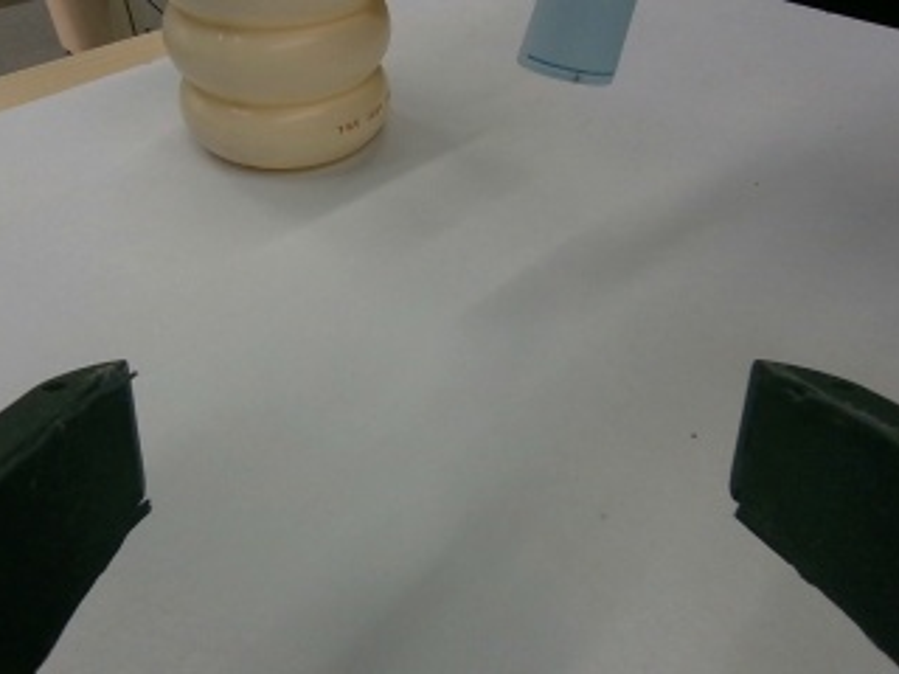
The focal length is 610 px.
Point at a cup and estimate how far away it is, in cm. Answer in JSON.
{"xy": [276, 85], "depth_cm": 25.4}
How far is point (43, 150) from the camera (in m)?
0.308
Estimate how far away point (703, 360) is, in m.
0.218
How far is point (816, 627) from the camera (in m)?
0.158
